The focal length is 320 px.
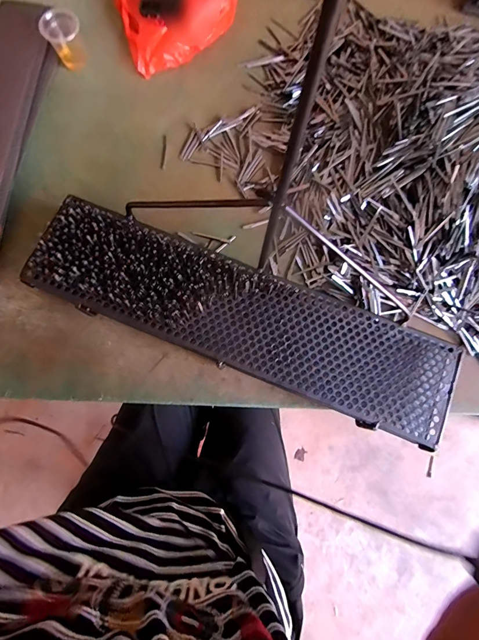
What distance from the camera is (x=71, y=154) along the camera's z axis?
1.863ft

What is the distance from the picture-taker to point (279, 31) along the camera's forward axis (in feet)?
2.031

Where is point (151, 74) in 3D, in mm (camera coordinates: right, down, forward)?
(-160, -447, 588)

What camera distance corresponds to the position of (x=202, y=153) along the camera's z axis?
0.572 meters

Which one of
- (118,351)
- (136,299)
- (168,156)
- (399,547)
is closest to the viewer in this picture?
(136,299)

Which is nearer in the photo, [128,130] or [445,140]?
[445,140]

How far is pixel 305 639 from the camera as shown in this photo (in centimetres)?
95.1

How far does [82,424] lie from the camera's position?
101.3 centimetres

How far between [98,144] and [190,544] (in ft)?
2.064

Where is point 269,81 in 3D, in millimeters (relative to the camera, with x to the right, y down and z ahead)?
(56, -443, 601)

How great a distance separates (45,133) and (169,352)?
44.4 centimetres

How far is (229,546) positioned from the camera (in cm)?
40.6

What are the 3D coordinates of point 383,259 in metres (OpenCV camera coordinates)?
(0.217, -0.091, 0.489)

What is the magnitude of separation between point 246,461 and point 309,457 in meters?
0.597

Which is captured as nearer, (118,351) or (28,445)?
(118,351)

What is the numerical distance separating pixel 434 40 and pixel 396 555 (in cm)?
125.4

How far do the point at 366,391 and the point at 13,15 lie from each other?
90.3cm

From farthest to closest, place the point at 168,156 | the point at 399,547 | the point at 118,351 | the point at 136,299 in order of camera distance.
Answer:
the point at 399,547 → the point at 168,156 → the point at 118,351 → the point at 136,299

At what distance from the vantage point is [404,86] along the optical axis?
0.490 m

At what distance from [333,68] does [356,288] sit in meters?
0.395

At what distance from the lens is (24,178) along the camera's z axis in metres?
0.538

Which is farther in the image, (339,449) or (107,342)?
(339,449)

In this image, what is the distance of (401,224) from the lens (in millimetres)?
490
